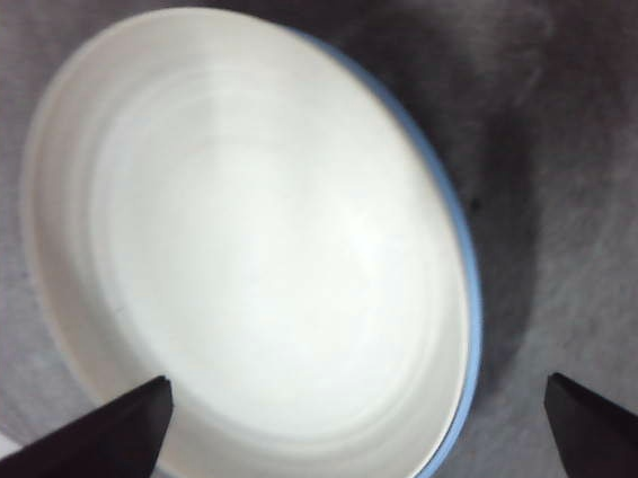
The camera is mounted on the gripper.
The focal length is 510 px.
Is the white plate seen at (245, 233) less than 10 inches from where the fingers end?
a. No
b. Yes

b.

